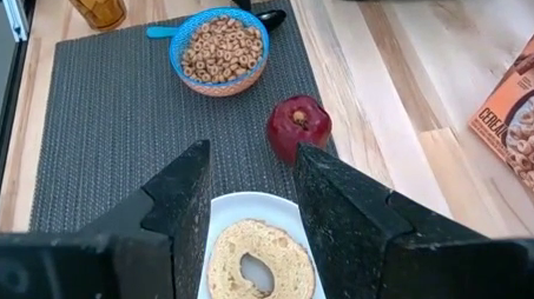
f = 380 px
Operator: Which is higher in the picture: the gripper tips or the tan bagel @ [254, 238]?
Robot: the gripper tips
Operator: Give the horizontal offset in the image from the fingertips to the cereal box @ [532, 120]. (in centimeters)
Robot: right by 28.7cm
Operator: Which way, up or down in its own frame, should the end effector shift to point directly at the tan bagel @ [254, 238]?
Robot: down
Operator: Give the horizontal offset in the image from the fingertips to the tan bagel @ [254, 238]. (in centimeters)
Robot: right by 2.6cm
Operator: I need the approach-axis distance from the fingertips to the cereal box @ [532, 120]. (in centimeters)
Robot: 22.9cm
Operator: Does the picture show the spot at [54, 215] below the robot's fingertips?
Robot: yes
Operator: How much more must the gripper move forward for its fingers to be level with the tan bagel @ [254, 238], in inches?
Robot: 8.3in
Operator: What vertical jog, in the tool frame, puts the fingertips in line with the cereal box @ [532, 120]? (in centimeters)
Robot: down by 9.3cm
